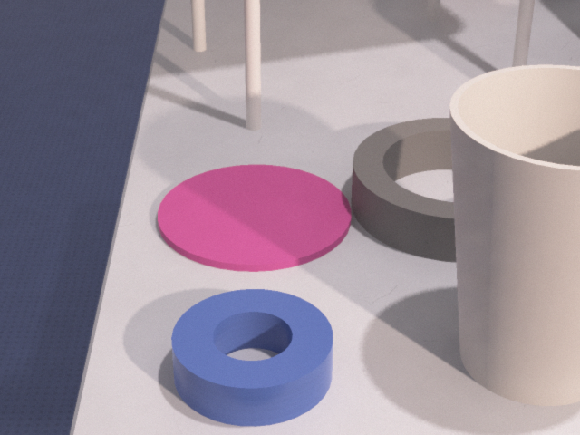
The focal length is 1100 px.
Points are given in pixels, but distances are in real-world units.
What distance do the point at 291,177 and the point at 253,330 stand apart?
0.141m

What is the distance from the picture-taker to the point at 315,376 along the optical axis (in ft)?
1.393

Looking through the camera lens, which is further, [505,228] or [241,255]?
[241,255]

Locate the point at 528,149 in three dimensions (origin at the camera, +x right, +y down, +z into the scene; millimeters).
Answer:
(97, -28, 449)

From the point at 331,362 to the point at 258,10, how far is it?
0.238 m

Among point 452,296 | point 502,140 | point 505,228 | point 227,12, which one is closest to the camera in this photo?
point 505,228

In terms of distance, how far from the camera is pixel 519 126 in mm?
444

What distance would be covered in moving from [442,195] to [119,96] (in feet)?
6.710

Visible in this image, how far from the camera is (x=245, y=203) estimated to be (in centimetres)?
55.7

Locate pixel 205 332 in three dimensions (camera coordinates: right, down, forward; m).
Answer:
(-0.034, 0.046, 0.442)

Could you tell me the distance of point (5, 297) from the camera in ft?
6.113

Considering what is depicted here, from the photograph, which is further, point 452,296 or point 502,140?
point 452,296

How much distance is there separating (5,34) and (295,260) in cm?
251.2

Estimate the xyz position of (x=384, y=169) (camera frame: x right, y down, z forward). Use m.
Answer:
(0.049, -0.025, 0.567)

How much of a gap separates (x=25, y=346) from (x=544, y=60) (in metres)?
1.221

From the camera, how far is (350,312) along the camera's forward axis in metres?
0.485

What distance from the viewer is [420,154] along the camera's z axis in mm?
588

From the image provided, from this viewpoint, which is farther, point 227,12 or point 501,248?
point 227,12

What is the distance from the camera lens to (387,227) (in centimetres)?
52.7

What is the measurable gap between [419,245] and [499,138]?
9.3cm

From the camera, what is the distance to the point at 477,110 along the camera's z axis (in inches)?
16.86

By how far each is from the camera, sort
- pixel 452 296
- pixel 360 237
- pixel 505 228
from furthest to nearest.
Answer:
1. pixel 360 237
2. pixel 452 296
3. pixel 505 228

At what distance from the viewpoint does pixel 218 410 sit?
0.421 meters
